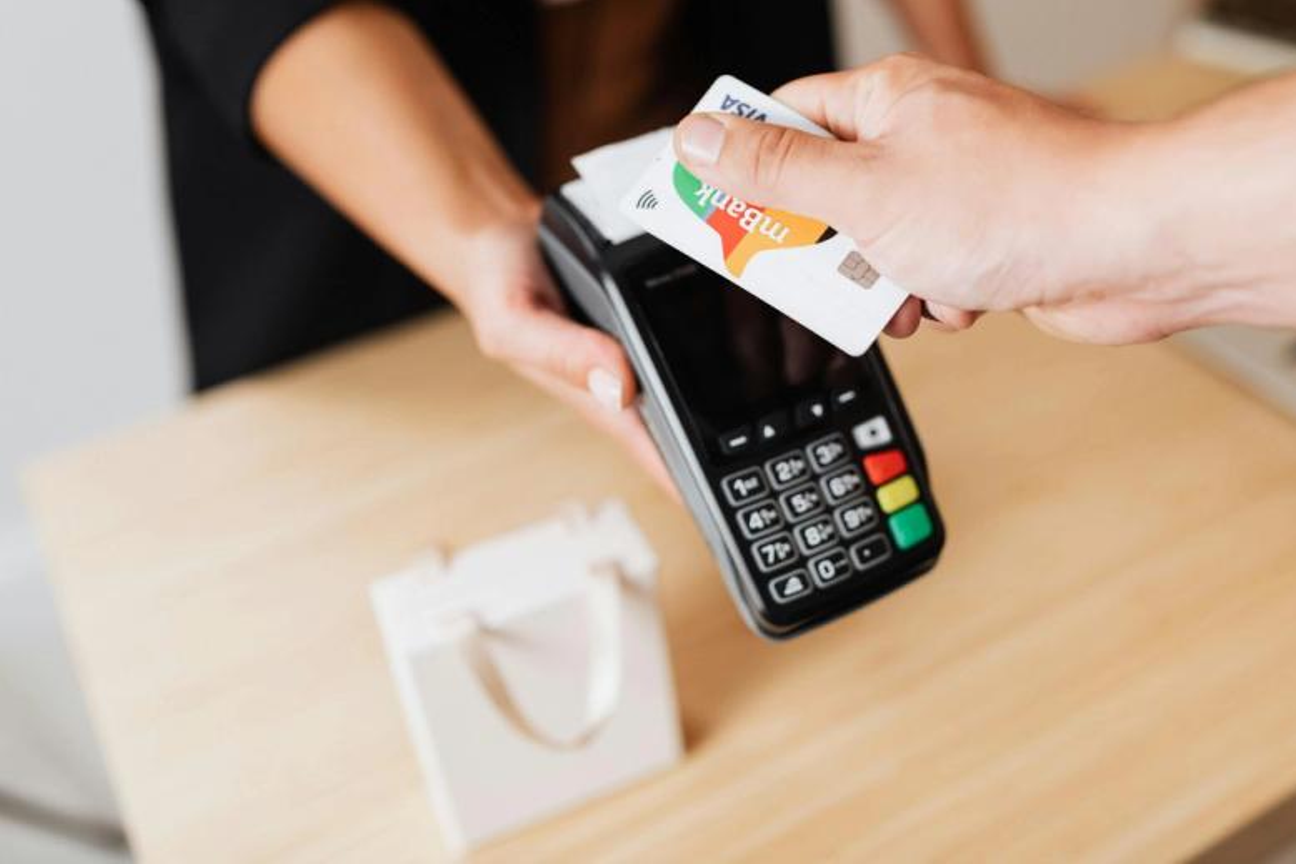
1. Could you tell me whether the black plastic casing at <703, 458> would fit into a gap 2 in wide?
no
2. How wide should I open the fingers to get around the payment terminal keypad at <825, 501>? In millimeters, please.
I'd estimate 66 mm.
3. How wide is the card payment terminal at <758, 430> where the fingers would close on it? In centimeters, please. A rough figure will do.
About 8 cm, judging by the image.
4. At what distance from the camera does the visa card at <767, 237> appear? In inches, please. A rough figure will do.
20 in or so.
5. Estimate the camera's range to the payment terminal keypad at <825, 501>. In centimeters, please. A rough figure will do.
The payment terminal keypad at <825, 501> sits about 55 cm away.
